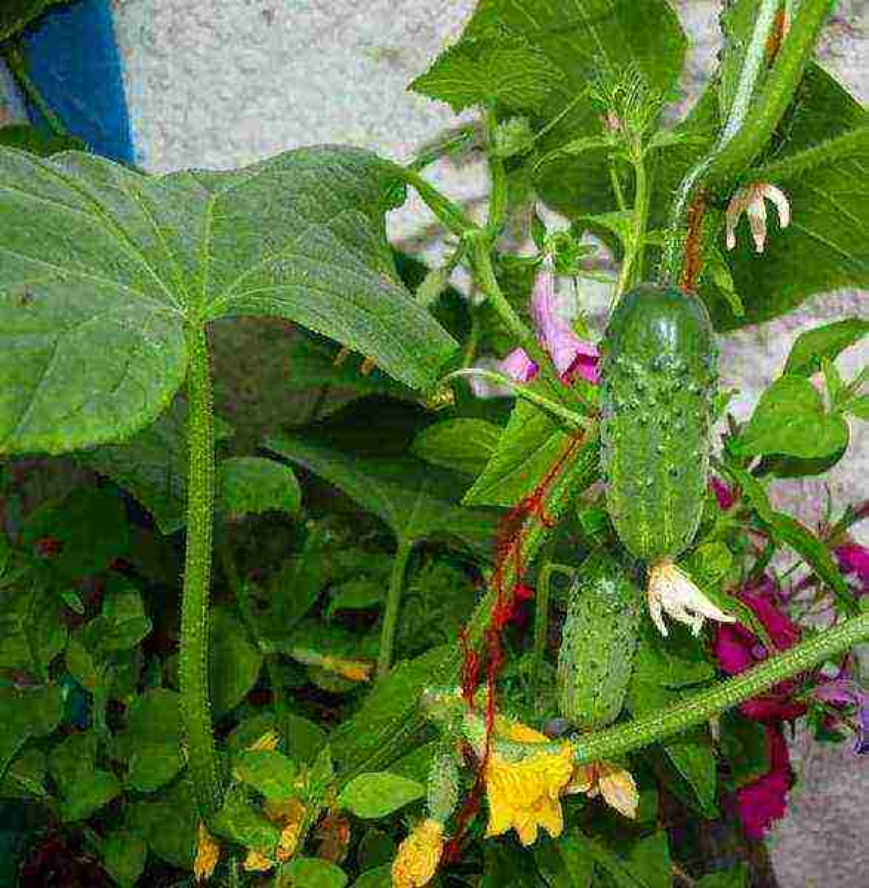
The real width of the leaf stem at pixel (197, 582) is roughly 0.9 cm.
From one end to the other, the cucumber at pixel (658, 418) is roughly 8.3 cm.
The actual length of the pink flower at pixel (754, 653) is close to 5.7 cm.
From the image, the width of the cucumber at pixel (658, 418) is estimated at 3.3 cm.
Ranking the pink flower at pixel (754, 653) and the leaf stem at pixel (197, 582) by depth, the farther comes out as the pink flower.
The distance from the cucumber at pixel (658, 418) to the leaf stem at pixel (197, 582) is 16.0 cm.
